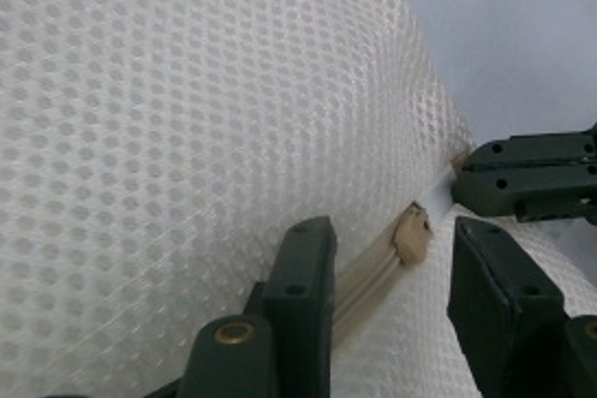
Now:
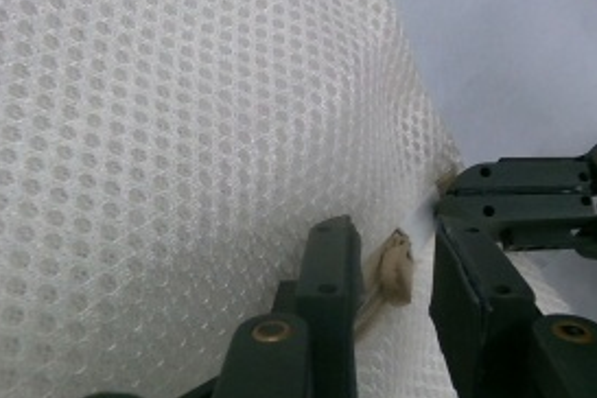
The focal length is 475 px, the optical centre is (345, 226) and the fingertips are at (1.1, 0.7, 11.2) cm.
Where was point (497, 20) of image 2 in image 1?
[504, 11]
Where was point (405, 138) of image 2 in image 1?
[420, 121]
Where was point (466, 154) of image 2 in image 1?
[478, 135]
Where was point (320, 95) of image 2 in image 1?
[336, 84]
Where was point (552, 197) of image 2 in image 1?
[560, 169]
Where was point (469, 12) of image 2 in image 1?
[476, 5]
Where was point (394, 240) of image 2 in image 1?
[409, 213]
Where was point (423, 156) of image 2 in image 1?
[437, 136]
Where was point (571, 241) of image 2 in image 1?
[581, 209]
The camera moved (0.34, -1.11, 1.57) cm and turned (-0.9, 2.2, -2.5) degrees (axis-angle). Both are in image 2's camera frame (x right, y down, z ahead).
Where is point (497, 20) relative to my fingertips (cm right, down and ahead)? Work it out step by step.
Same point in image 1: (504, 11)
Lens distortion: small
With the camera's turn undone = (504, 11) rotated by (0.9, -2.2, 2.5) degrees = (494, 11)
Disparity in y = 11 - 20 = -9 px, too small to triangulate
Depth by eye ≈ 21.3 cm
Right of the camera = (x - centre x) × depth / focal length = (497 - 345) × 21.3 / 475 = 6.8 cm
Down from the camera = (y - centre y) × depth / focal length = (20 - 226) × 21.3 / 475 = -9.2 cm
Offset = (right, down, depth) - fingertips = (6.8, -9.2, 21.3) - (1.1, 0.7, 11.2) = (5.7, -9.9, 10.1) cm
Between the fingers? no
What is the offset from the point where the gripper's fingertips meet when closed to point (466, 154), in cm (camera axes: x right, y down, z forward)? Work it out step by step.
Same point in image 1: (478, 135)
Lens distortion: small
With the camera's turn undone = (478, 135) rotated by (0.9, -2.2, 2.5) degrees = (463, 134)
Disparity in y = 134 - 154 = -20 px
Pixels from centre = 134 - 226 = -92 px
Depth = (focal length × move down - pixels from centre × move ahead) / disparity = (475 × (-1.11) - (-92) × 1.57) / (-20) = (-527.25 - (-144.44)) / (-20) = -382.81 / (-20) = 19.1 cm
Right of the camera = (x - centre x) × depth / focal length = (466 - 345) × 19.1 / 475 = 4.9 cm
Down from the camera = (y - centre y) × depth / focal length = (154 - 226) × 19.1 / 475 = -2.9 cm
Offset = (right, down, depth) - fingertips = (4.9, -2.9, 19.1) - (1.1, 0.7, 11.2) = (3.8, -3.6, 7.9) cm
Between the fingers? no
